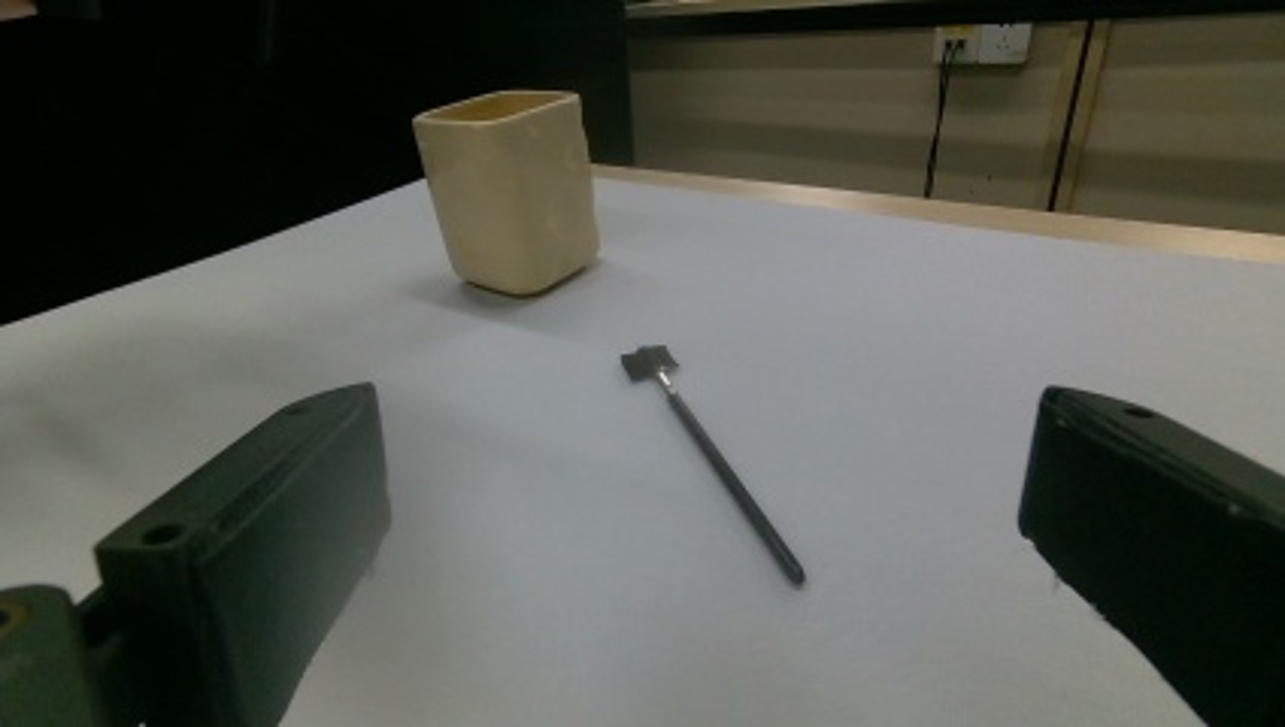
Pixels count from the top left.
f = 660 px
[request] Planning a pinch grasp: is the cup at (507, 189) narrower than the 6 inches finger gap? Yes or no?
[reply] yes
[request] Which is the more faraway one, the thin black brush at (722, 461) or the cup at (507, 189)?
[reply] That's the cup.
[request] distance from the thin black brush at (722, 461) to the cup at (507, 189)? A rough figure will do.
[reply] I'd say 0.21 meters.
